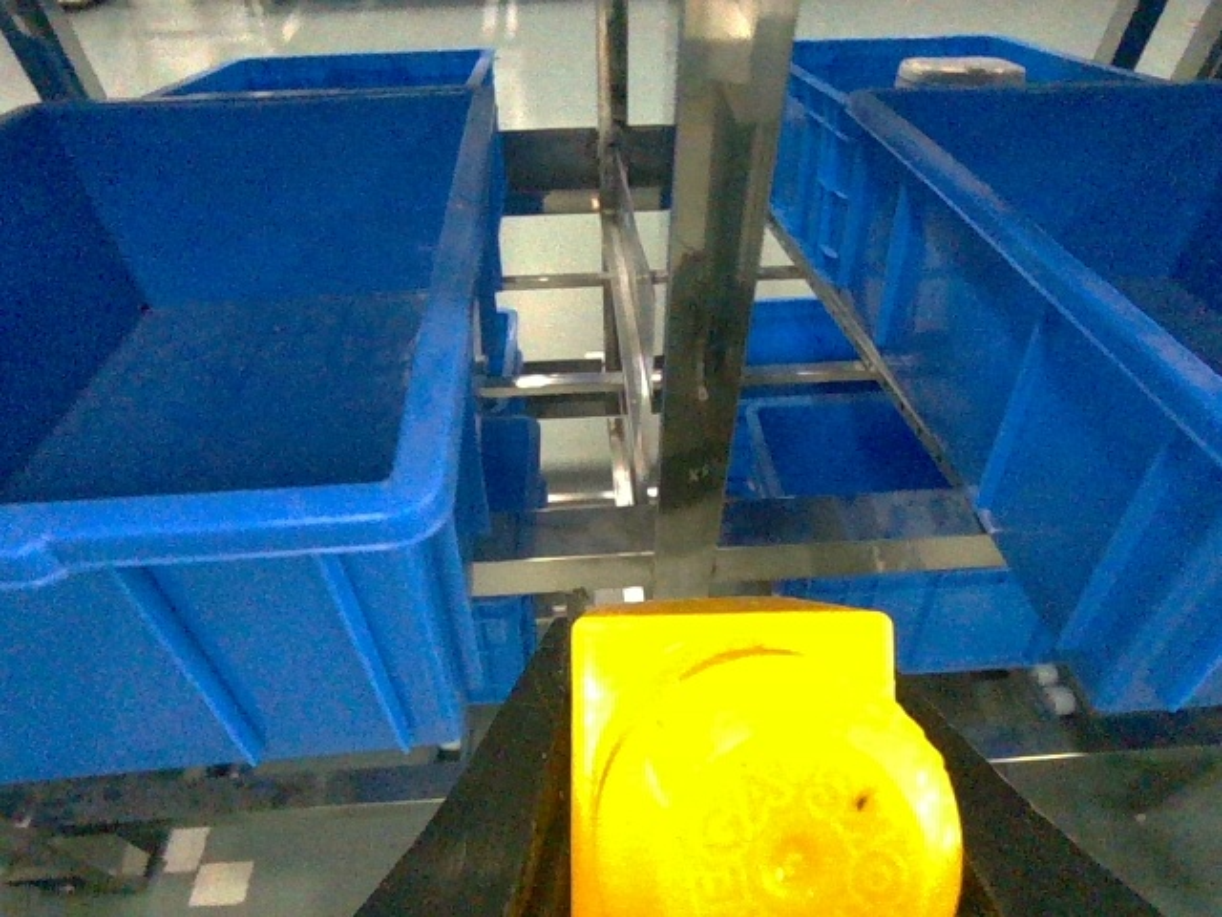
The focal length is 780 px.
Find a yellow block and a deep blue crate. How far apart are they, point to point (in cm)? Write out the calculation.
Yellow block: at (757, 778), depth ≈ 6.3 cm
Deep blue crate: at (816, 199), depth ≈ 74.7 cm
Gap across the image ≈ 33.5 cm
Depth gap = 74.7 - 6.3 = 68.4 cm
Distance = √(gap across the image² + depth gap²) = √(33.5² + 68.4²) = 76.2 cm
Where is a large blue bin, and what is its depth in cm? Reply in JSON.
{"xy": [243, 505], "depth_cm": 23.0}
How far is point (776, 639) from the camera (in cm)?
7.2
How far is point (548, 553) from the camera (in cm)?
46.2
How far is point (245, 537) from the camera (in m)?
0.229
